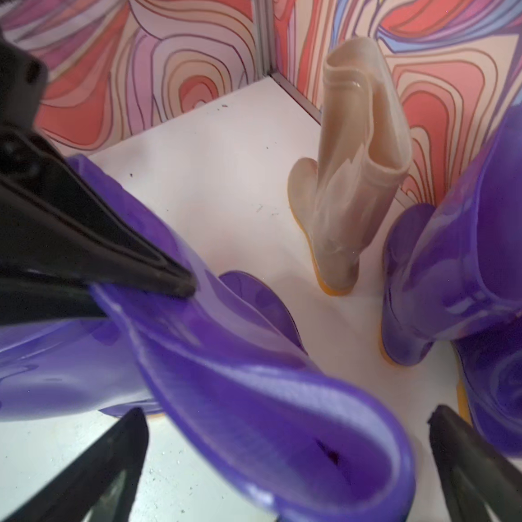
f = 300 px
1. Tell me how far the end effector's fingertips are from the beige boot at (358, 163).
19.6 cm.
